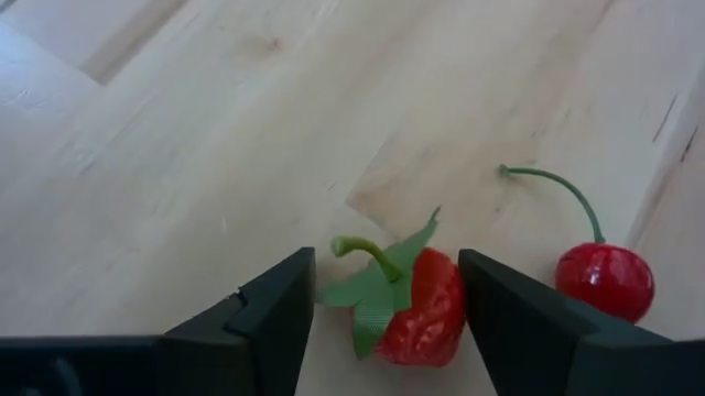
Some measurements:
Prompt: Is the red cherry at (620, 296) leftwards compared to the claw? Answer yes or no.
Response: no

